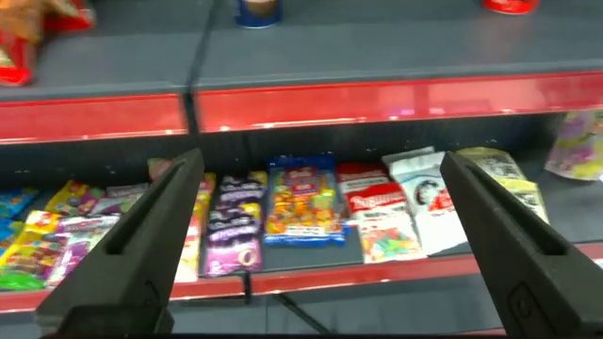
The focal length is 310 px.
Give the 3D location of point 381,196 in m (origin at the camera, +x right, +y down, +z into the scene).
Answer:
(0.165, 0.044, 0.659)

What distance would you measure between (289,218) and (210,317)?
1.563 feet

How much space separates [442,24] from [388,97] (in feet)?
0.581

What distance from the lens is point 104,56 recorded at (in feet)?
1.141

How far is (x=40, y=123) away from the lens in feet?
0.991

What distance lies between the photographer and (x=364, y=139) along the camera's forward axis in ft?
2.488

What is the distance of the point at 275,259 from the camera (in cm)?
60.4

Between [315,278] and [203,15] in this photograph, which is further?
[315,278]

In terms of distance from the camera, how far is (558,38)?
363 millimetres

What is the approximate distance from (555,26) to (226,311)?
94.7cm

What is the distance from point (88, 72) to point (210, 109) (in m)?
0.147

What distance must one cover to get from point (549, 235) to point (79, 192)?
0.854 metres

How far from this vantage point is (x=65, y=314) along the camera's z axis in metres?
0.061

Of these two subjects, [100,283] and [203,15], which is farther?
[203,15]

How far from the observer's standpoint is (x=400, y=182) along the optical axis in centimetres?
68.2

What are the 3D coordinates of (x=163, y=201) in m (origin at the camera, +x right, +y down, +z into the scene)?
(-0.042, 0.008, 0.094)

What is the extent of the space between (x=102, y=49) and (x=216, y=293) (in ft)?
1.473

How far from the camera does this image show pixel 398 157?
74.6 centimetres

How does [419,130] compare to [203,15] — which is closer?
[203,15]

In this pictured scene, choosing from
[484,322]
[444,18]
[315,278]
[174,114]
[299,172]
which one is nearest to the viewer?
[174,114]

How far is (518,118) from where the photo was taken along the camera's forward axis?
0.762 metres

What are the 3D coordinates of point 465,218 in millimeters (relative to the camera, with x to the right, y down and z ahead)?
(58, 16, 111)

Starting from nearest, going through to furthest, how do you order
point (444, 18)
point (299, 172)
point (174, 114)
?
1. point (174, 114)
2. point (444, 18)
3. point (299, 172)
